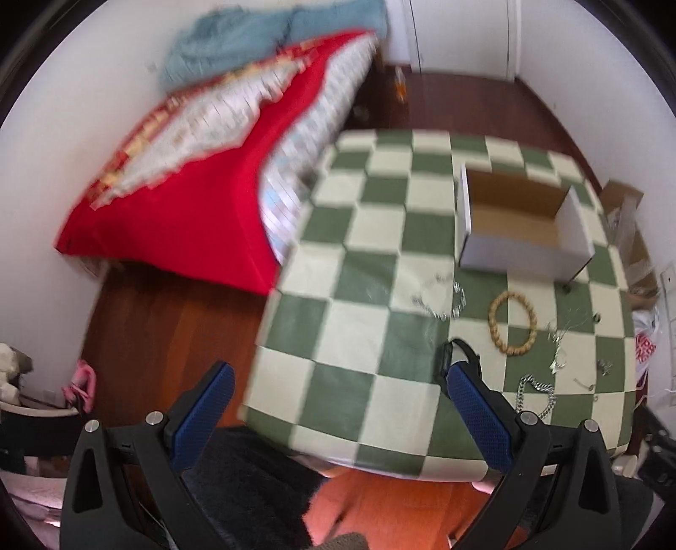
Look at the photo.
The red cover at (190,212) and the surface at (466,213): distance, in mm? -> 528 mm
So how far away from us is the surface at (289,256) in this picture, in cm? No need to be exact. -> 38 cm
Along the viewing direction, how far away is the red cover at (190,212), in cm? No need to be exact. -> 49 cm
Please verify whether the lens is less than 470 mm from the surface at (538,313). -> yes
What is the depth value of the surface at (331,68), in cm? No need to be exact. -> 72 cm
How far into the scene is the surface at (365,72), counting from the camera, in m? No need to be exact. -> 0.84 m
